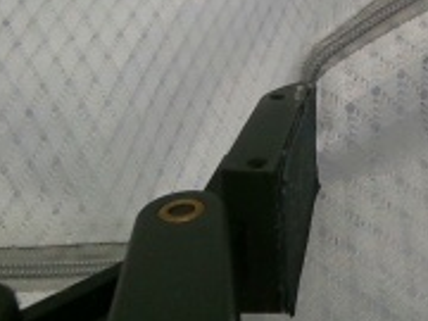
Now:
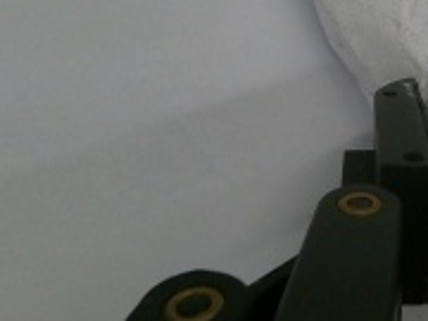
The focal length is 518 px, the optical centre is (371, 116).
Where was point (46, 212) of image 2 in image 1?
out of view
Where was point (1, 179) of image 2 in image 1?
out of view
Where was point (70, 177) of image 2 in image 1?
out of view
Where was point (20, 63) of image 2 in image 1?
out of view
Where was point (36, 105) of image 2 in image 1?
out of view
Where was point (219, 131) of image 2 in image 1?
out of view
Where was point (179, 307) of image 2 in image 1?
on the gripper
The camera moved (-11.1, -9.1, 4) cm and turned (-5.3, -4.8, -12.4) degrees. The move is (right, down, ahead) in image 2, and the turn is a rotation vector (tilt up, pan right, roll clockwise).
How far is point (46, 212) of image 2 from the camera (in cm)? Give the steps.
In image 1: out of view, so can't triangulate
Depth ≈ 9.8 cm
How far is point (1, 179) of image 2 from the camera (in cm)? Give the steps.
In image 1: out of view, so can't triangulate
Depth ≈ 9.7 cm
